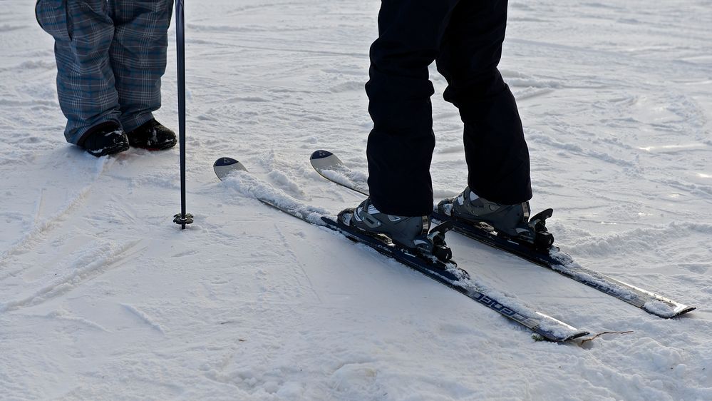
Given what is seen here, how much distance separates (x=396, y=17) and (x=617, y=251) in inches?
44.5

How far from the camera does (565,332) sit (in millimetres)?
1684

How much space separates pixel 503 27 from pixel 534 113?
2045 millimetres

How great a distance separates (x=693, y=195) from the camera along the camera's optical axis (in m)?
2.80

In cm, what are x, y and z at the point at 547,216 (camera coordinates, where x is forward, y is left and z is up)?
(213, -63, -5)

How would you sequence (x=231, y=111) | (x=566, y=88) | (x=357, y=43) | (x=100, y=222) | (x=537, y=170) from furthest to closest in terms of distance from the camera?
(x=357, y=43) > (x=566, y=88) > (x=231, y=111) > (x=537, y=170) > (x=100, y=222)

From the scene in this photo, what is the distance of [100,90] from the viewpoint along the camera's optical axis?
2.93 metres

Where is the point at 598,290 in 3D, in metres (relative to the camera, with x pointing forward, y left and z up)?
(1.94, -0.72, -0.27)

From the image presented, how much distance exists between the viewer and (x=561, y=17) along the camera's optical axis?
7246 mm

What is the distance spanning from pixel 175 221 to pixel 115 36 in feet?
3.98

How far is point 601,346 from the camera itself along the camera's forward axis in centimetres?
167

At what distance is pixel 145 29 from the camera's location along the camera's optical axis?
3.02 meters

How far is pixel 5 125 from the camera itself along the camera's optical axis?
324cm

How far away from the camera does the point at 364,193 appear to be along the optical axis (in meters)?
2.65

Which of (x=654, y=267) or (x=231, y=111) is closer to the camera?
(x=654, y=267)

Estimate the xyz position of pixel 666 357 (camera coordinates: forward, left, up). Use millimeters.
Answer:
(1590, -756, -380)

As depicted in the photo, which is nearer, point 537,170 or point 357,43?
point 537,170

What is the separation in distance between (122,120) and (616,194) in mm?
2294

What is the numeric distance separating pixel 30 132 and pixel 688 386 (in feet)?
9.83

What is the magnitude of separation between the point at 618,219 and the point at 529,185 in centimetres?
59

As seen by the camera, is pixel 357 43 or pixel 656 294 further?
pixel 357 43

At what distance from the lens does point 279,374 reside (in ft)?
4.96

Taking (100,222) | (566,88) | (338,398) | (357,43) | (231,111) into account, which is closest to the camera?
(338,398)
